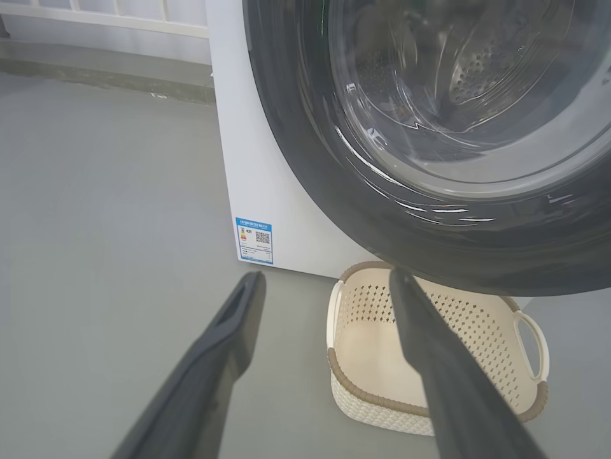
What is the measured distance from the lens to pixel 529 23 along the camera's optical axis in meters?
0.308

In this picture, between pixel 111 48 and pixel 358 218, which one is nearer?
pixel 358 218

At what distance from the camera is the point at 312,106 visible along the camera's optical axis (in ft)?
1.208

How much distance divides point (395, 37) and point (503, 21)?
0.121 meters

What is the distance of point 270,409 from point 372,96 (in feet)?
1.464

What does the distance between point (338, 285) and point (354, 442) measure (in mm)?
211

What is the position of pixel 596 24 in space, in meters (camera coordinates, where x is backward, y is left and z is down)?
(-0.280, -0.305, -0.217)

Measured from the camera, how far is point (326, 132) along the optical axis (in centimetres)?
38.0

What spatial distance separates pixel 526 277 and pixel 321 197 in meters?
0.253

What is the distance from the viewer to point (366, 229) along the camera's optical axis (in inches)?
15.09

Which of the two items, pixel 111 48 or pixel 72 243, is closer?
pixel 72 243

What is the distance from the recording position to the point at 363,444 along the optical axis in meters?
0.414

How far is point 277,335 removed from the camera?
529 millimetres

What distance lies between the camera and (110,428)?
1.383 feet

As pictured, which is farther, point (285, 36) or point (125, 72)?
point (125, 72)

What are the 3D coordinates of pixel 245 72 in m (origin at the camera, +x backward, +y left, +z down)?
(-0.373, 0.071, -0.187)

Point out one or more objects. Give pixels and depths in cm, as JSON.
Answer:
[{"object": "basket", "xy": [368, 407], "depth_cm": 35.1}]

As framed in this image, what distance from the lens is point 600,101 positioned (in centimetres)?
32.3
